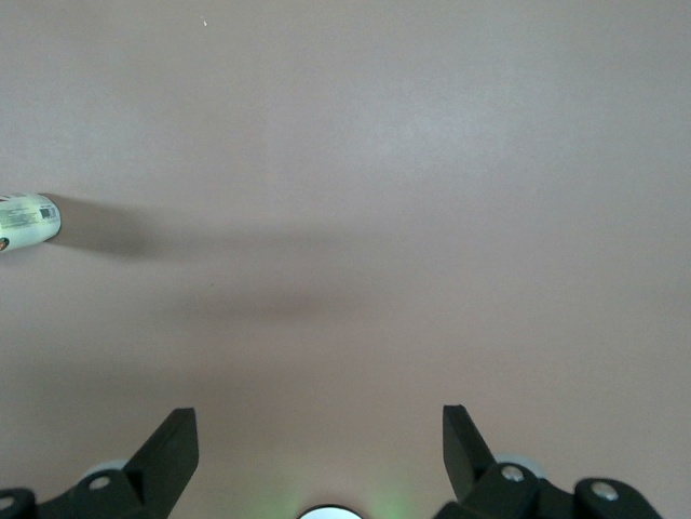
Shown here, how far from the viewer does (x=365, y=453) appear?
2.251 feet

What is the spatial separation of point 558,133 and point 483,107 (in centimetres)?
11.3

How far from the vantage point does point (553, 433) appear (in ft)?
2.200

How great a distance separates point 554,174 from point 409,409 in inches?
16.39

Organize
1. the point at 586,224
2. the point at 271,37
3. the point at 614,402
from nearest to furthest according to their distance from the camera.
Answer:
the point at 271,37 < the point at 586,224 < the point at 614,402

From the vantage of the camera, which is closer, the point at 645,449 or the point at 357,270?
the point at 357,270

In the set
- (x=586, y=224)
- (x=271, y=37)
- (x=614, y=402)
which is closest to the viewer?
(x=271, y=37)

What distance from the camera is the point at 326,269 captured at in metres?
0.625

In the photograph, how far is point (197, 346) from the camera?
65.6cm

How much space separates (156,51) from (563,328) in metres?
0.713

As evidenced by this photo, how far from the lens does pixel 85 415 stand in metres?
0.685

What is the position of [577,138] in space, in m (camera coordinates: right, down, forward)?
(0.320, -0.171, 0.579)

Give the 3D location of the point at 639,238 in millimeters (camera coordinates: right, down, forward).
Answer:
(426, -33, 604)

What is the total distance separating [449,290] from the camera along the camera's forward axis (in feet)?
2.059

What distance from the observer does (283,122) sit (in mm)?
584

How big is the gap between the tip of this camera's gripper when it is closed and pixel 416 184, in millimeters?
478

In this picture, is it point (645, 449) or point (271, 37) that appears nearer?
point (271, 37)

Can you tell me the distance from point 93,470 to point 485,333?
69.3 cm

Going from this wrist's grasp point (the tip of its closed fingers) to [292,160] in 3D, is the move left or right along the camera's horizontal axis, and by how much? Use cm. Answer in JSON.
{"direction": "left", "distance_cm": 6.9}

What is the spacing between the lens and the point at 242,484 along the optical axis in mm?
704

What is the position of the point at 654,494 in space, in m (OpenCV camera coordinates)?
(0.508, 0.386, 0.687)

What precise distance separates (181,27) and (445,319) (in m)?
0.557

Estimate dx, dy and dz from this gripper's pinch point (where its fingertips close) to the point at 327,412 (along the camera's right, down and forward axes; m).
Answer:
(-0.022, 0.184, 0.509)

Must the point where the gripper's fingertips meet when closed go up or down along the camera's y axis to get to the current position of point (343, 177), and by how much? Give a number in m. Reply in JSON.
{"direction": "up", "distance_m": 0.179}

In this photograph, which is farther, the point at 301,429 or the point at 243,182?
the point at 301,429

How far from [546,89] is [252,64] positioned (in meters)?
0.405

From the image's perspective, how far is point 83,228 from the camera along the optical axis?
622 millimetres
